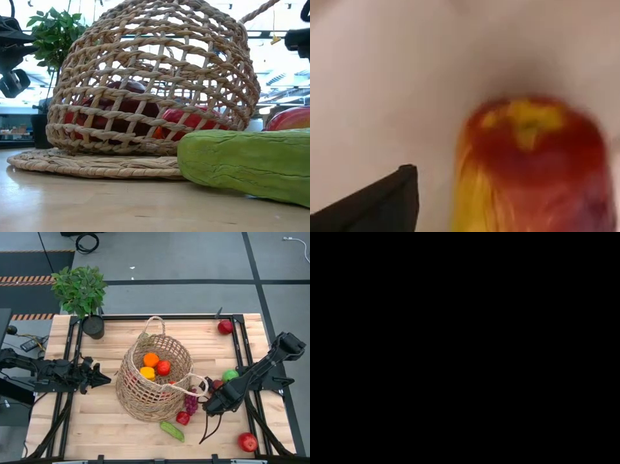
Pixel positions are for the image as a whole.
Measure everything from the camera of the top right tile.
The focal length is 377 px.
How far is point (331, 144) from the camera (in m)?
0.175
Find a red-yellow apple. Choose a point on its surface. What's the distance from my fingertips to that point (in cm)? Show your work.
Where the fingertips would meet: at (559, 179), depth ≈ 10.9 cm
Red-yellow apple: at (533, 204), depth ≈ 12.7 cm
Forward = object depth - fingertip depth = 12.7 - 10.9 = 1.8 cm
Right of the fingertips ≈ -0.7 cm
Down from the fingertips ≈ 1.2 cm
Distance = √(forward² + right² + down²) = √(1.8² + (-0.7)² + 1.2²) = 2.3 cm
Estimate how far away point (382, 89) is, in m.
0.166
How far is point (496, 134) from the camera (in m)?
0.138
